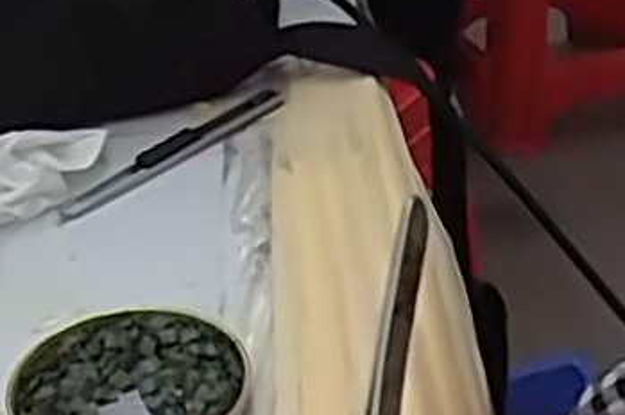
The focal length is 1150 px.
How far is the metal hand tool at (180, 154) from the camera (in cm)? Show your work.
Opposite edges: (58, 213), (280, 93)
Real size across the line of sight ≈ 11.5 cm
Size in the image = sqrt((280 - 58)^2 + (213 - 93)^2) = 252 px
Depth = focal length * real size / size in the image = 1150 * 11.5 / 252 = 52.5 cm
